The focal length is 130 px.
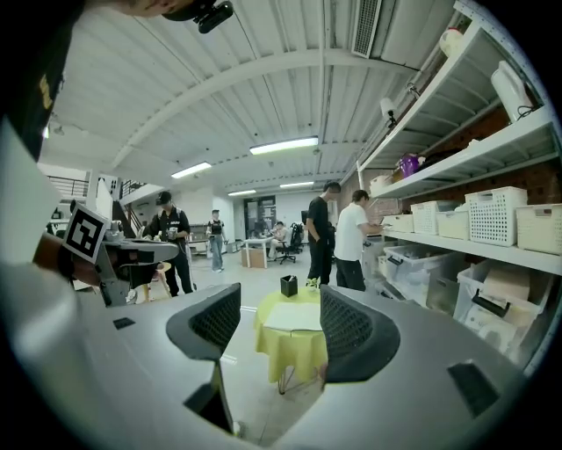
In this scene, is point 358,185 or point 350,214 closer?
point 350,214

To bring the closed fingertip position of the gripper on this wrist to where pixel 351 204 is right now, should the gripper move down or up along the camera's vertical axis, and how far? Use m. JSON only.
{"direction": "up", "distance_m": 0.259}

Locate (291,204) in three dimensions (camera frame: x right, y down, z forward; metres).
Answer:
(0.402, -0.730, 5.370)

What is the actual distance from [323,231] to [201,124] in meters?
2.65

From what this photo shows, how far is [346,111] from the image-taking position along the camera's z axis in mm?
1675

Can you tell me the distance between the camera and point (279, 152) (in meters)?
3.08

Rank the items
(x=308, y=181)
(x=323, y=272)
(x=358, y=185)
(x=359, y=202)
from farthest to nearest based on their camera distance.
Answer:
(x=308, y=181)
(x=358, y=185)
(x=323, y=272)
(x=359, y=202)

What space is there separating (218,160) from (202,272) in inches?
115.28

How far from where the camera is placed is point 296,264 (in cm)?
364.7

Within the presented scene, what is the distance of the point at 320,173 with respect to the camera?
472.0 cm

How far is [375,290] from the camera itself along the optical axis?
52.04 inches

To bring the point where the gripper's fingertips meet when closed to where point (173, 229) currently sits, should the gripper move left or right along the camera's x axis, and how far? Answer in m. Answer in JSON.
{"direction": "left", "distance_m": 1.430}

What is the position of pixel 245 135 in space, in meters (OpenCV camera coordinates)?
(-0.703, -1.697, 2.296)

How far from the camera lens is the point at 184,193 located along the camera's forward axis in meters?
4.72

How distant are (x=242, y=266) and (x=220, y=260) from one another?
0.66 meters

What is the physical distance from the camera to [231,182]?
16.139 feet

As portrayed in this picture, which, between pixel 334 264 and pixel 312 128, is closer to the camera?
pixel 312 128

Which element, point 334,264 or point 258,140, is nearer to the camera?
point 258,140

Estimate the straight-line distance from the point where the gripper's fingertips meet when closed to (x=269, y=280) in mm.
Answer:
2790

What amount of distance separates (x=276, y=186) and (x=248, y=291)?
3965mm

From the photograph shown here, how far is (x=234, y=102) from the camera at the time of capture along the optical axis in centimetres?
146.6

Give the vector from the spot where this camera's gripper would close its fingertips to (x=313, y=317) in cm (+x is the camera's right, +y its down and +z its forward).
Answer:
(17.3, 44.7, 49.1)

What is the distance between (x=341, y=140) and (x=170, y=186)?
5.71m

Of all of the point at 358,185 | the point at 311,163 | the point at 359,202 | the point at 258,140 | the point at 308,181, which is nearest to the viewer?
the point at 359,202

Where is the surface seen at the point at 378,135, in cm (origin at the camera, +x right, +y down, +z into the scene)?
(173.5, -153.7, 179.6)

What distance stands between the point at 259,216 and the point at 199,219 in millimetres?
2358

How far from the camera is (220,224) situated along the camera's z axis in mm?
3262
